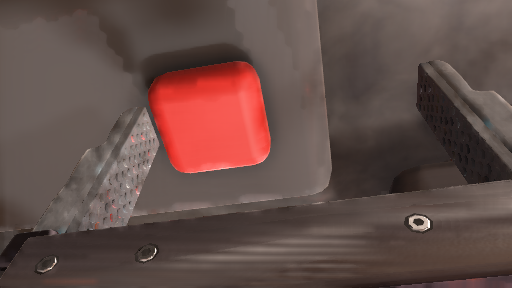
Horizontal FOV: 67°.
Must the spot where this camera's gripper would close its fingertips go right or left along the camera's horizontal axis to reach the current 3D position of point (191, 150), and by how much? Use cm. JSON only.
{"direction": "left", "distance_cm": 4.2}

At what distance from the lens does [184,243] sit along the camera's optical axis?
75mm

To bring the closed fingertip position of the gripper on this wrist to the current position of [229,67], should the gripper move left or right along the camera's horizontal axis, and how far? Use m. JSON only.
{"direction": "left", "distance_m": 0.022}

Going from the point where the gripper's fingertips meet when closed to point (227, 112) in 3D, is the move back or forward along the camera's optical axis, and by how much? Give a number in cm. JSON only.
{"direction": "forward", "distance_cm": 2.0}

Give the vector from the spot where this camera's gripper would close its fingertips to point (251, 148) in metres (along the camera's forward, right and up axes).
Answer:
(0.031, -0.012, -0.018)

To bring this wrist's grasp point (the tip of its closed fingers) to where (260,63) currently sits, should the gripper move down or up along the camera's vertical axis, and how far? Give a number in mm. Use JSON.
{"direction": "up", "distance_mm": 24}

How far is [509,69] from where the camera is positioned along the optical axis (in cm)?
26.0

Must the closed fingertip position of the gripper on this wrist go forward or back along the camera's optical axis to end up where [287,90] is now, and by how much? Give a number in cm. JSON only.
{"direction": "forward", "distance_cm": 3.7}

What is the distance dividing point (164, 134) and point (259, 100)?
50 mm

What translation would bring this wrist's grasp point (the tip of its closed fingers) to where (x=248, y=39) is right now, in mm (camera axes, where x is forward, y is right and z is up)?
(22, -14, 34)

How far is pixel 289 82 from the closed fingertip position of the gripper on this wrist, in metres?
0.038

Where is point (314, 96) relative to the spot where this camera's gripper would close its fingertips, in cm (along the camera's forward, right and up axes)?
(4.1, 2.1, 0.9)

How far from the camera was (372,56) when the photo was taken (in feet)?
0.845

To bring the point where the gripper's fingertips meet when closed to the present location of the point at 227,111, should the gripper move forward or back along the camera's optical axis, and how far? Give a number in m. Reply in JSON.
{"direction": "forward", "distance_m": 0.019}

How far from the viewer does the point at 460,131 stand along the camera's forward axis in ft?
0.394

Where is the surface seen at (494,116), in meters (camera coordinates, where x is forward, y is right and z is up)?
(0.112, 0.069, 0.008)

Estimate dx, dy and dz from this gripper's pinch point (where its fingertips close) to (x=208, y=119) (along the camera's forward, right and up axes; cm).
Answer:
(2.2, -3.3, -0.4)

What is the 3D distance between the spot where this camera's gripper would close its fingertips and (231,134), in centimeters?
3.6

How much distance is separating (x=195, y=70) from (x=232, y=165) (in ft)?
0.169

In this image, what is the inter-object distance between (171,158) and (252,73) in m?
0.062
